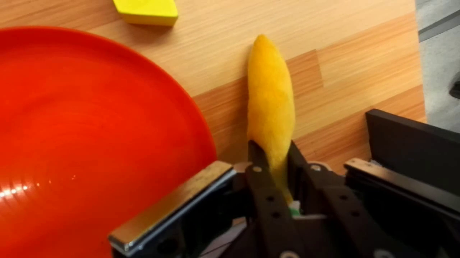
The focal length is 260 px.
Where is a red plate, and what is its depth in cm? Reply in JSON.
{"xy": [89, 125], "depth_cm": 16.6}
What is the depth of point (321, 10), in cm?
18.2
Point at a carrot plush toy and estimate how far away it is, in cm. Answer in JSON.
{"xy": [271, 93], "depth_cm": 15.3}
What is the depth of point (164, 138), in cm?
17.8
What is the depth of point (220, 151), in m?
0.192
